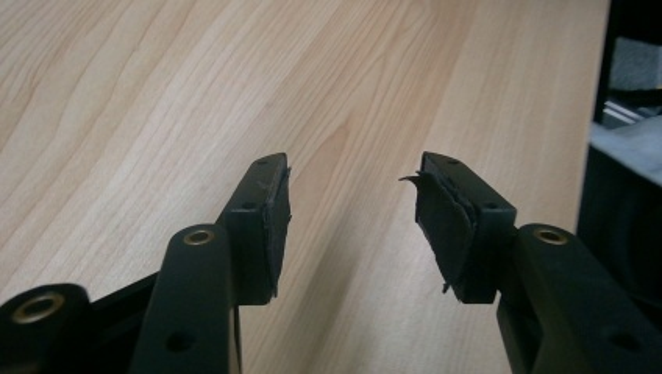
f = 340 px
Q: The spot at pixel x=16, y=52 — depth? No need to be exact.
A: Somewhere near 16 cm.
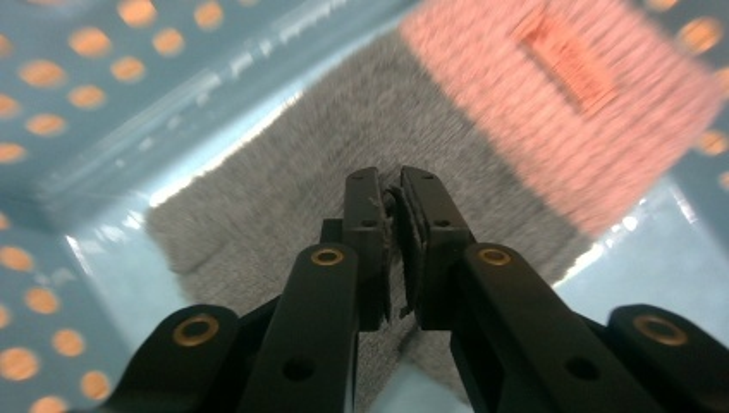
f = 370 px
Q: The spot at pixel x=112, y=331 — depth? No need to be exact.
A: Somewhere near 13 cm.
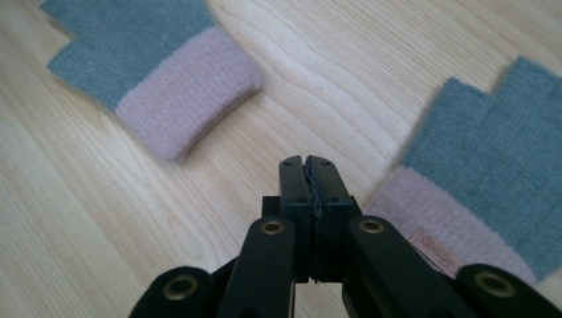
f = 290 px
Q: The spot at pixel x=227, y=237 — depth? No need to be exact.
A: Somewhere near 17 cm.
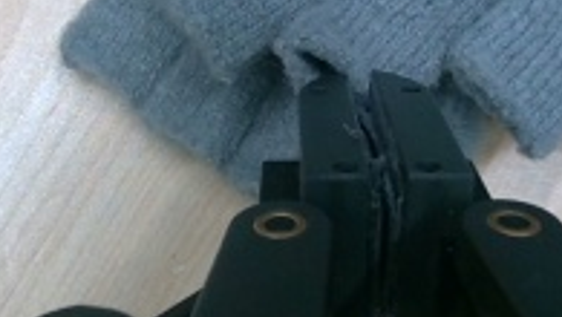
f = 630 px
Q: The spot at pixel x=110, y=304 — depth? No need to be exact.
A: Somewhere near 13 cm.
